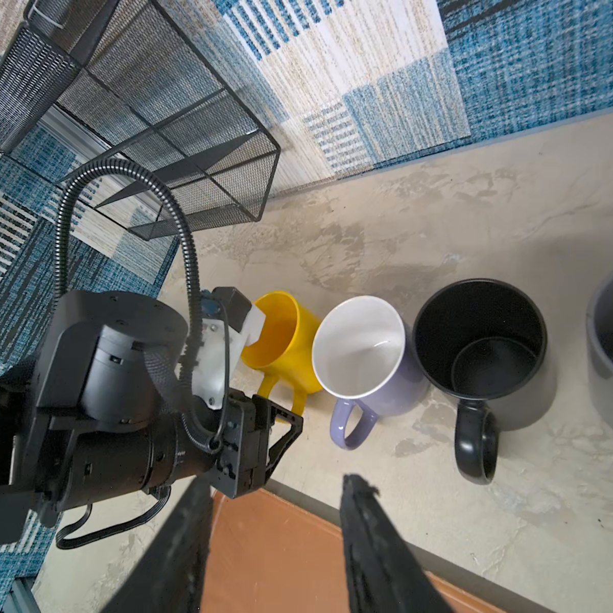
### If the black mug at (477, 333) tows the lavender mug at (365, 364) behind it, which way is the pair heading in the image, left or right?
right

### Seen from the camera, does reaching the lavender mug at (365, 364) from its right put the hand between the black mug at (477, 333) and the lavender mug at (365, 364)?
yes

